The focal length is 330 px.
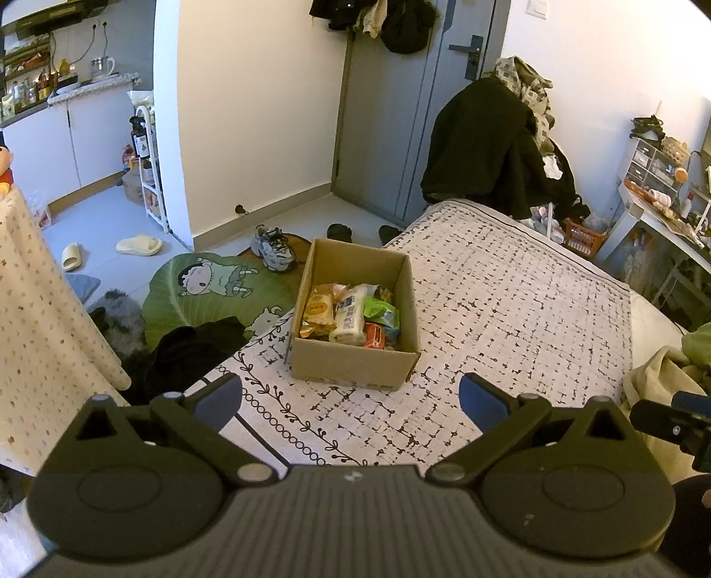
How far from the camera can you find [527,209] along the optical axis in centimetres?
82.5

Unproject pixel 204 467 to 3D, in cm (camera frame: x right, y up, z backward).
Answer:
(-3.0, -3.5, -5.6)

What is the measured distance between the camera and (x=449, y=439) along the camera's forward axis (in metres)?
0.379

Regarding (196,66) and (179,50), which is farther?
(196,66)

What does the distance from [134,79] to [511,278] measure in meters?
2.389

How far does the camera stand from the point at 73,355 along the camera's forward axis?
0.352 metres

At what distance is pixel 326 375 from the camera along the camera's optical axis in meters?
0.413

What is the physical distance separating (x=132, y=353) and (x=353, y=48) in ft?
5.441

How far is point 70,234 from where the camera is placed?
1.309 m

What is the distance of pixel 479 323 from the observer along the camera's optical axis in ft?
1.788

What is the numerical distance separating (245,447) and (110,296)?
1078 mm

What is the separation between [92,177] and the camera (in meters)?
1.596

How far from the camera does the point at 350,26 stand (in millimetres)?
1132

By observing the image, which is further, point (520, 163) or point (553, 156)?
point (553, 156)

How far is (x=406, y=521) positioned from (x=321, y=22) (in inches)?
66.52

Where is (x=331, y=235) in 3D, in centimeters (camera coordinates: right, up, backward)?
(-9.2, 26.7, -145.7)

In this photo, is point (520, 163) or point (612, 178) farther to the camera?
point (612, 178)
